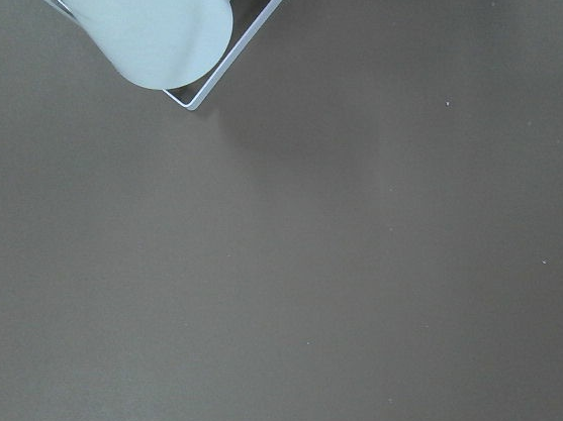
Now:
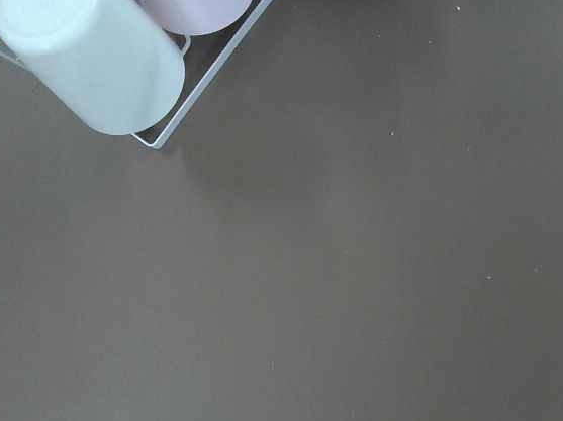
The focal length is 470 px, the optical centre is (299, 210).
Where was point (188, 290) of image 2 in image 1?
[220, 261]
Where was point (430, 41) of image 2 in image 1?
[494, 2]
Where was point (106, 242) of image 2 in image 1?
[135, 207]
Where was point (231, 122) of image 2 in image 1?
[273, 84]
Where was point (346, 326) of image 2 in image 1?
[385, 307]
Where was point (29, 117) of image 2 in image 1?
[57, 71]
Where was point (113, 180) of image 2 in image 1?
[144, 141]
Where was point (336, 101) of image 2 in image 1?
[387, 65]
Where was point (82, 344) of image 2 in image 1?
[107, 313]
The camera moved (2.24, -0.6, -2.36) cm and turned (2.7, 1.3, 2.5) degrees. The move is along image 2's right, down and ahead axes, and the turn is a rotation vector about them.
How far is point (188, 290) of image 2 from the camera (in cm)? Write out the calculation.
Match in image 1: (220, 261)
Lens distortion: small
Without the rotation = (220, 261) rotated by (-2.7, -1.3, -2.5) degrees = (211, 287)
Shift in x = 211 − 188 = 23 px
Pixels from centre = 211 − 299 = -88 px
Depth = (focal length × move right − pixels from centre × move ahead) ÷ shift = (470 × 2.24 − (-88) × (-2.36)) ÷ 23 = (1052.8 − 207.68) ÷ 23 = 845.12 ÷ 23 = 36.7 cm
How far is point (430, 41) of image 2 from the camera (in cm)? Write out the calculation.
Match in image 1: (494, 2)
Lens distortion: small
Without the rotation = (494, 2) rotated by (-2.7, -1.3, -2.5) degrees = (469, 22)
Shift in x = 469 − 430 = 39 px
Pixels from centre = 469 − 299 = 170 px
Depth = (focal length × move right − pixels from centre × move ahead) ÷ shift = (470 × 2.24 − 170 × (-2.36)) ÷ 39 = (1052.8 − (-401.2)) ÷ 39 = 1454 ÷ 39 = 37.3 cm
